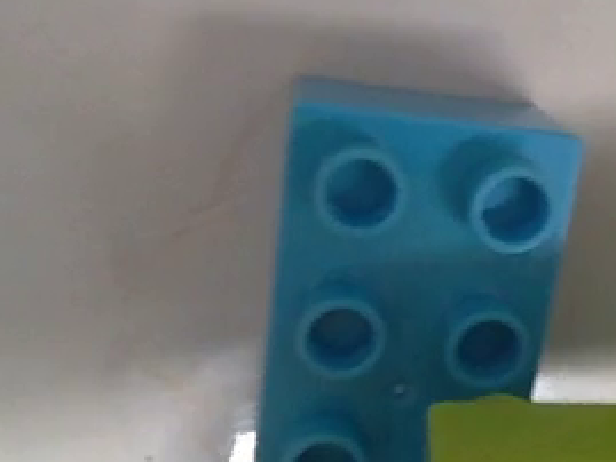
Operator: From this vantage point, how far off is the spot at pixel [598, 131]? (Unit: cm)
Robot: 11.2 cm
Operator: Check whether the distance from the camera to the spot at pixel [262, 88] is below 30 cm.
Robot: yes
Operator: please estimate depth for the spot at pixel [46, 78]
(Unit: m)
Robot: 0.110 m
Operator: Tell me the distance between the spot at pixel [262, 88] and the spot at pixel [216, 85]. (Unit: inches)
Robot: 0.2 in
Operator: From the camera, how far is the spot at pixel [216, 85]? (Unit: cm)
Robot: 11.0 cm
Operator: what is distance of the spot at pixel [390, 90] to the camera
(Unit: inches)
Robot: 4.2 in
